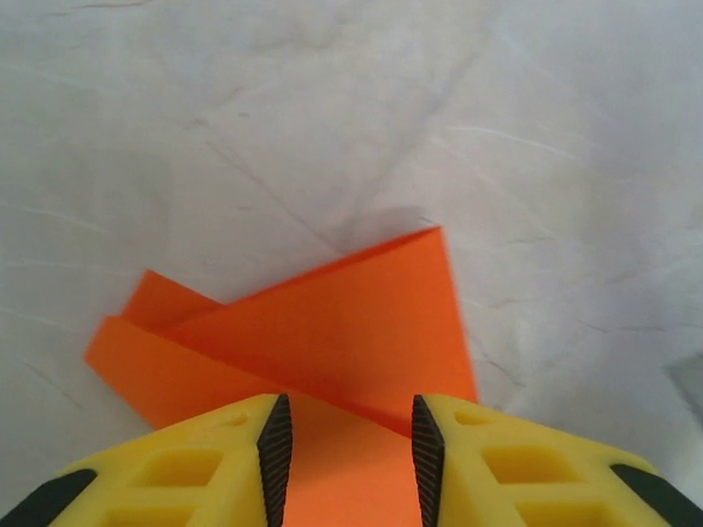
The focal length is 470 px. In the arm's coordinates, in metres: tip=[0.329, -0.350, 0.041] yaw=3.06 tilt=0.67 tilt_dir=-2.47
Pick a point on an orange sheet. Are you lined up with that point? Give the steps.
Orange sheet: at (358, 335)
Where the gripper would land, going straight down: (315, 395)
Error right in the image: about 0.011 m
Error up in the image: about 0.012 m
Image right, in the arm's axes = (cos(yaw), sin(yaw)) = (cos(3.06), sin(3.06)) = (-0.997, 0.082)
Image up, in the arm's axes = (-sin(yaw), cos(yaw)) = (-0.082, -0.997)
Move = error right * image right + error up * image up = 0.011 * (-0.997, 0.082) + 0.012 * (-0.082, -0.997) = (-0.012, -0.011) m
Target = tip + move = (0.329, -0.350) + (-0.012, -0.011) = (0.317, -0.361) m
Length of the move = sqrt((-0.012)^2 + (-0.011)^2) = 0.016 m
Lined up (within 0.02 m)? 0.016 < 0.02, so yes
